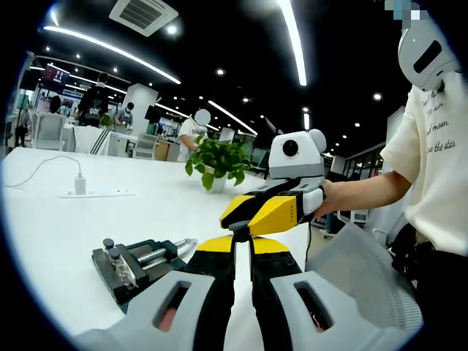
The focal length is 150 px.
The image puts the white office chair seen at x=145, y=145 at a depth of 277.1 cm.
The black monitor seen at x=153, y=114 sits 345.1 cm from the camera.
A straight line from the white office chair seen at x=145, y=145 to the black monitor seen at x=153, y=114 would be 121.2 cm long.
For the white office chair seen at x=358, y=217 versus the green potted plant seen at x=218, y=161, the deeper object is the white office chair.
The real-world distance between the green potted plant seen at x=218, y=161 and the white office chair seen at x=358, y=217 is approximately 224.8 cm.
